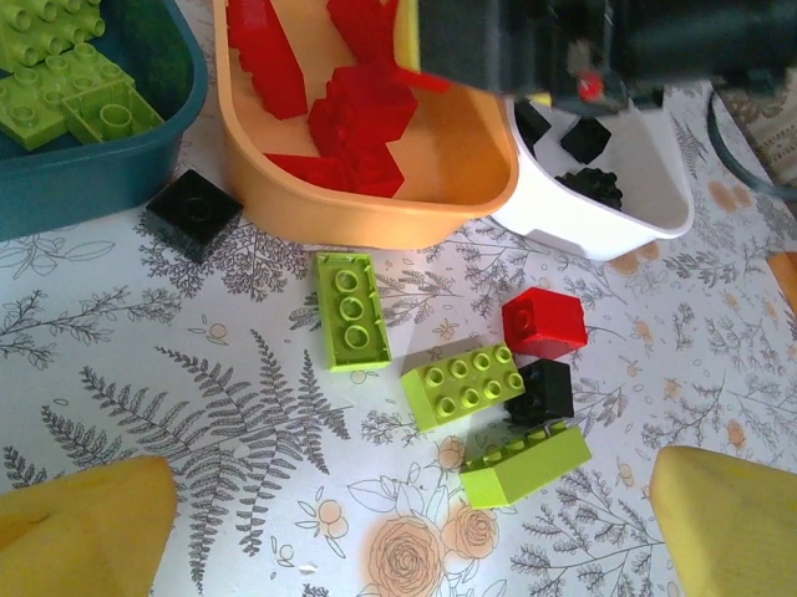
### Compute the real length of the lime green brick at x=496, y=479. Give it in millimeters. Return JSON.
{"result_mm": 70}

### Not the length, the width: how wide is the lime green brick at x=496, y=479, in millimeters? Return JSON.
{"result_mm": 25}

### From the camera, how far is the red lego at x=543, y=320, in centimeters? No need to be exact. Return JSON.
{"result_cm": 28}

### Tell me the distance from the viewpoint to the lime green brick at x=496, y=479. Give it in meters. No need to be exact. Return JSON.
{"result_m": 0.23}

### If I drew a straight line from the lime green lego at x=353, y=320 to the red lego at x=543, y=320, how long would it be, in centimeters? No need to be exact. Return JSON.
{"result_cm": 11}

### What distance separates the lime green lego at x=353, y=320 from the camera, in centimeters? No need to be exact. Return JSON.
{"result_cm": 25}

